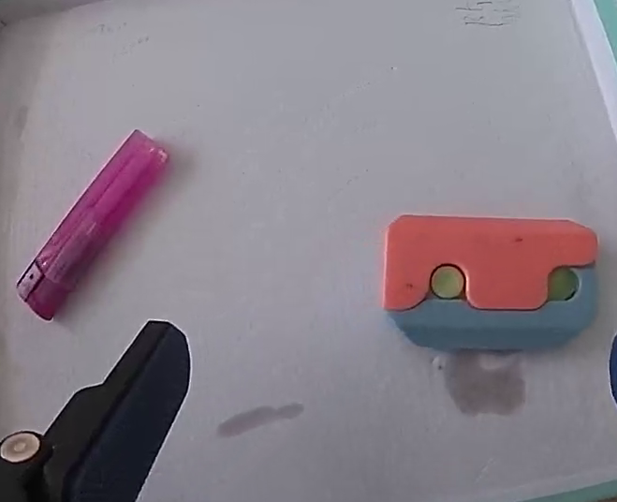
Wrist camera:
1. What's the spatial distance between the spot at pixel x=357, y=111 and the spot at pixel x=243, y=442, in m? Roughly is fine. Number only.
0.13
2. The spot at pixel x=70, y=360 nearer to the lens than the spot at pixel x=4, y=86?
Yes.
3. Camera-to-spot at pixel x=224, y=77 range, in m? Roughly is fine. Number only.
0.23
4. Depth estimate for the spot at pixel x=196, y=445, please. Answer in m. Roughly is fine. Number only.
0.19
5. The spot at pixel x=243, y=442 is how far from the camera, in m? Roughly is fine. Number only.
0.19
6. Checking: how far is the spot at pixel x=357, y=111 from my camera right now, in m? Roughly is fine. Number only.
0.21
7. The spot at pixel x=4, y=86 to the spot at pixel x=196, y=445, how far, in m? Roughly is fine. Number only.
0.19
